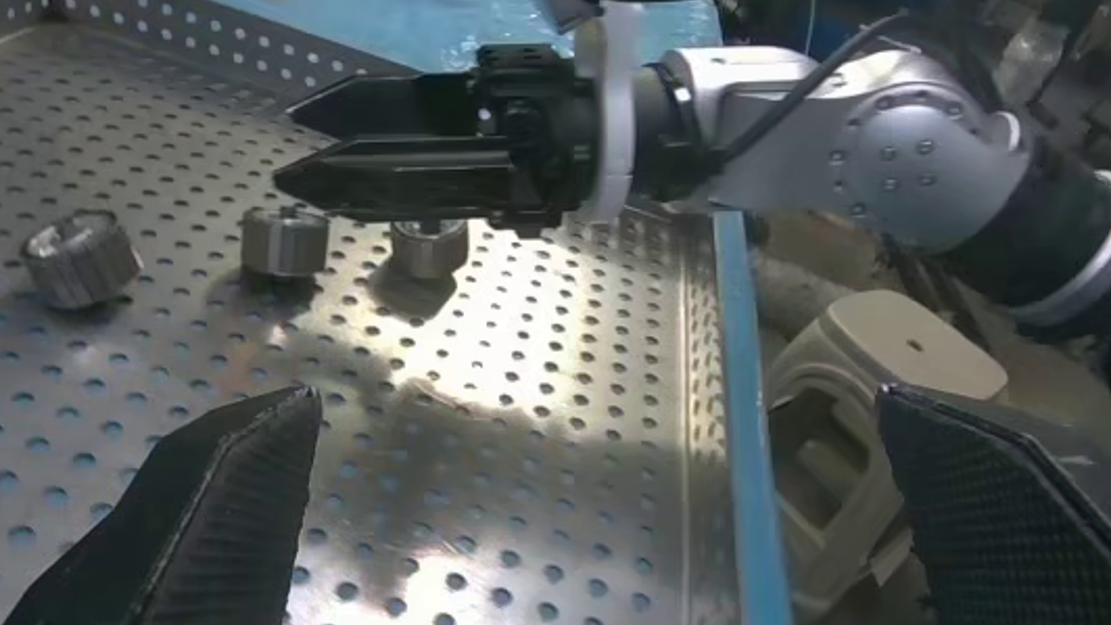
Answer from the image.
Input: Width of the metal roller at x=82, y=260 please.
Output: About 35 millimetres, judging by the image.
